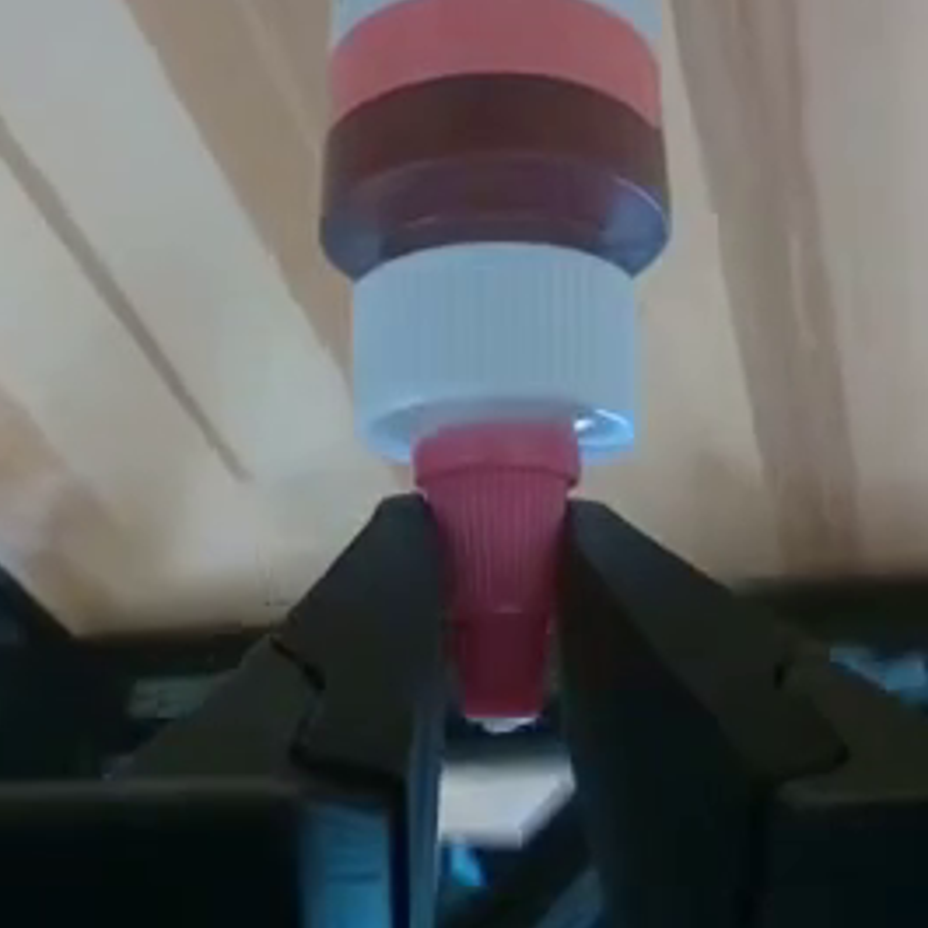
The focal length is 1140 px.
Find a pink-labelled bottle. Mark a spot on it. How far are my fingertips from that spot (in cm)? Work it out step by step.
Where the fingertips would meet: pixel (494, 538), depth ≈ 10.9 cm
Pink-labelled bottle: pixel (495, 222), depth ≈ 10.3 cm
Forward = object depth - fingertip depth = 10.3 - 10.9 = -0.6 cm
Right of the fingertips ≈ 0.0 cm
Down from the fingertips ≈ -2.9 cm
Total distance = √(forward² + right² + down²) = √((-0.6)² + 0.0² + (-2.9)²) = 3.0 cm
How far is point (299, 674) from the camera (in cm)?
7.1
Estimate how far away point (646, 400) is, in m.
0.264
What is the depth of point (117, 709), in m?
0.373
